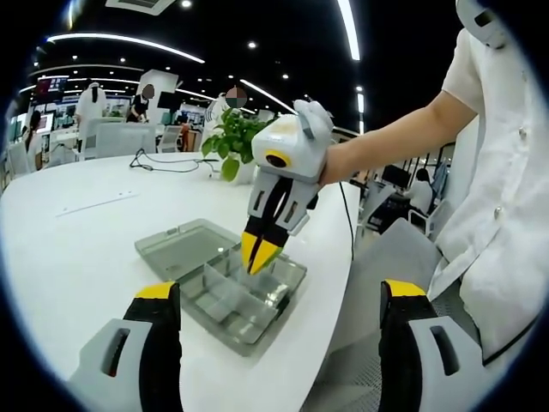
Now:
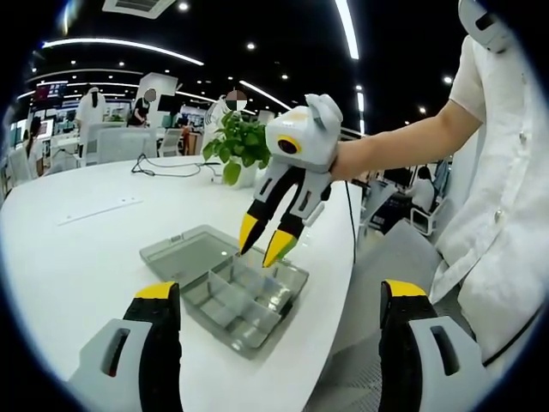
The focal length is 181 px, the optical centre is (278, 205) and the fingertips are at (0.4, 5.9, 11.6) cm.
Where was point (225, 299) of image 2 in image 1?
[220, 293]
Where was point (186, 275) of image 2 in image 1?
[181, 268]
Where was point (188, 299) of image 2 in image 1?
[182, 293]
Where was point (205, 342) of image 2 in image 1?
[198, 337]
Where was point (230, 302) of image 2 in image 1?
[225, 297]
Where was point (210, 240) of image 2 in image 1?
[207, 234]
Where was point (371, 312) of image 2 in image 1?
[370, 310]
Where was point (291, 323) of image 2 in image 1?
[288, 319]
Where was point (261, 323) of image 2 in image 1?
[257, 319]
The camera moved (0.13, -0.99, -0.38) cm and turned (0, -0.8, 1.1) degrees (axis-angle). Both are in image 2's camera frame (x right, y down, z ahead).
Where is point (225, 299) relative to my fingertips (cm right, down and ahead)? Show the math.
In image 1: (220, 293)
Lens distortion: too large to triangulate
Estimated depth ≈ 22.1 cm
Right of the camera ≈ -7.5 cm
Down from the camera ≈ 13.1 cm
From the fingertips = (right, down, depth) − fingertips = (-7.5, 13.1, 22.1) − (0.4, 5.9, 11.6) = (-7.9, 7.2, 10.5) cm
If I closed now, would that point be between the fingertips? no
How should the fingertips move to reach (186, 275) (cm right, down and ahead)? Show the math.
In image 1: (181, 268)
Lens distortion: too large to triangulate
Estimated depth ≈ 22.1 cm
Right of the camera ≈ -13.2 cm
Down from the camera ≈ 10.1 cm
From the fingertips = (right, down, depth) − fingertips = (-13.2, 10.1, 22.1) − (0.4, 5.9, 11.6) = (-13.6, 4.2, 10.5) cm
If I closed now, would that point be between the fingertips? no
